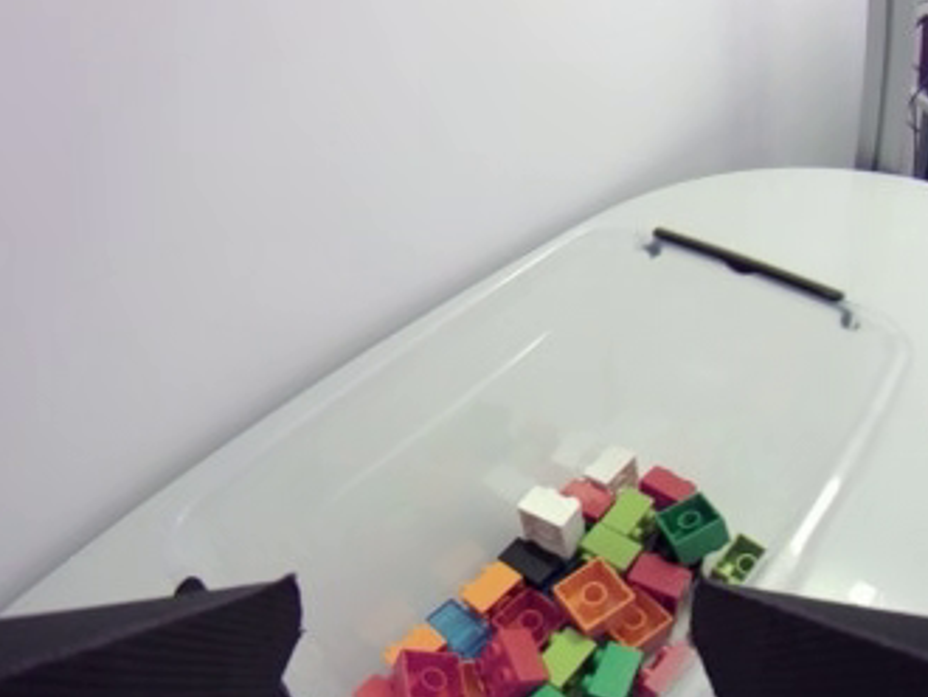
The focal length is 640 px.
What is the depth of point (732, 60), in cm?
78.4
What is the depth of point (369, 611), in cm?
30.9
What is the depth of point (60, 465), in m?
0.434
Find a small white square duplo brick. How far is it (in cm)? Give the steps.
Location: (549, 507)
Edge pixels: (521, 505), (581, 535)
Size in the image = √((581 - 521)² + (535 - 505)²) = 67 px
Physical size ≈ 3.8 cm
Distance = focal length × physical size / size in the image = 640 × 3.8 / 67 = 36.3 cm
